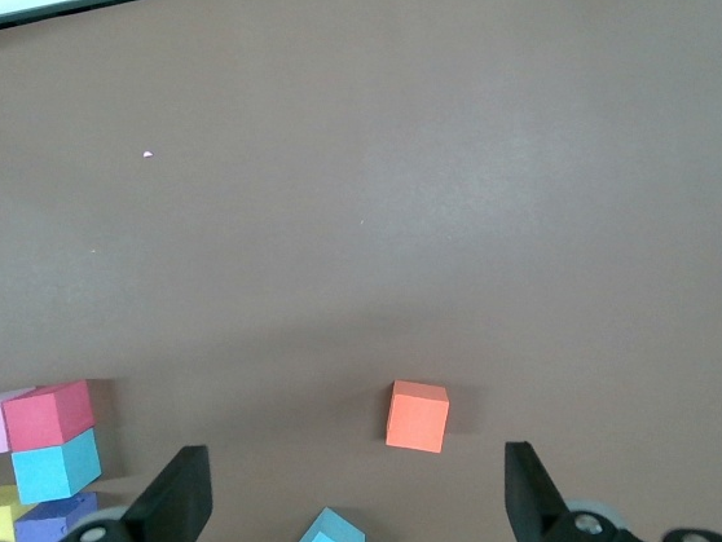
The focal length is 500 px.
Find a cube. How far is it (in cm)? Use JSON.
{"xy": [417, 423], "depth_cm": 55.5}
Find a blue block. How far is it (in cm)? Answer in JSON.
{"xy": [54, 472], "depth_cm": 55.9}
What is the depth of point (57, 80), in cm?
60.2
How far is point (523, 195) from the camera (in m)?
0.600
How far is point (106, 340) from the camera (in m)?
0.615
